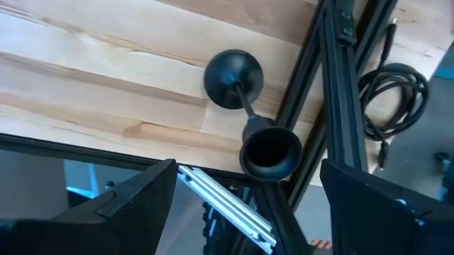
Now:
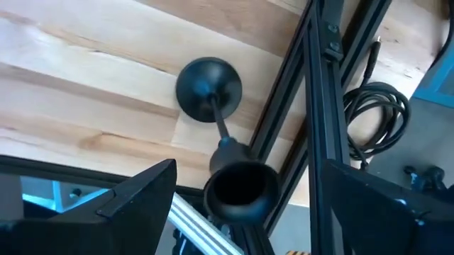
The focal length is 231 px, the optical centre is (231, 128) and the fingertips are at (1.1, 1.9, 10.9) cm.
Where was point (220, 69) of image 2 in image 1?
[242, 60]
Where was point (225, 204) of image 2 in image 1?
[257, 166]
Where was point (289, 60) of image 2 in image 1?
[307, 47]
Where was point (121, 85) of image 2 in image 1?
[157, 79]
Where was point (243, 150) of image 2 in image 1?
[269, 122]
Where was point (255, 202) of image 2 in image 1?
[280, 163]
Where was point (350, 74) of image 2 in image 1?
[366, 57]
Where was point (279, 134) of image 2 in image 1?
[299, 118]
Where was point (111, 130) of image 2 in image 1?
[150, 120]
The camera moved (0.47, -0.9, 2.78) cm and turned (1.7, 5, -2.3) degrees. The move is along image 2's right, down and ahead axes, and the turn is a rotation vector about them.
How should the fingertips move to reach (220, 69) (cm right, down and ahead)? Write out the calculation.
Same point in image 1: (242, 60)
Lens distortion: small
Without the rotation = (242, 60) rotated by (-1.7, -5, 2.3) degrees = (224, 68)
Parallax in x = 224 − 220 = 4 px, too small to triangulate
Depth by eye ≈ 23.8 cm
Right of the camera = (x − centre x) × depth ÷ focal length = (220 − 231) × 23.8 ÷ 231 = -1.1 cm
Down from the camera = (y − centre y) × depth ÷ focal length = (69 − 128) × 23.8 ÷ 231 = -6.1 cm
Offset = (right, down, depth) − fingertips = (-1.1, -6.1, 23.8) − (1.1, 1.9, 10.9) = (-2.2, -8.0, 12.9) cm
Between the fingers? no
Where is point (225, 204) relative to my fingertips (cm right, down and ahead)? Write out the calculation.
Same point in image 1: (257, 166)
Lens distortion: small
Without the rotation = (257, 166) rotated by (-1.7, -5, 2.3) degrees = (235, 173)
Parallax in y = 173 − 204 = -31 px
Pixels from centre = 173 − 128 = 45 px
Depth = (focal length × move down − pixels from centre × move ahead) ÷ parallax = (231 × (-0.9) − 45 × 2.78) ÷ (-31) = (-207.9 − 125.1) ÷ (-31) = -333 ÷ (-31) = 10.7 cm
Right of the camera = (x − centre x) × depth ÷ focal length = (225 − 231) × 10.7 ÷ 231 = -0.3 cm
Down from the camera = (y − centre y) × depth ÷ focal length = (204 − 128) × 10.7 ÷ 231 = 3.5 cm
Offset = (right, down, depth) − fingertips = (-0.3, 3.5, 10.7) − (1.1, 1.9, 10.9) = (-1.4, 1.6, -0.2) cm
Between the fingers? maybe
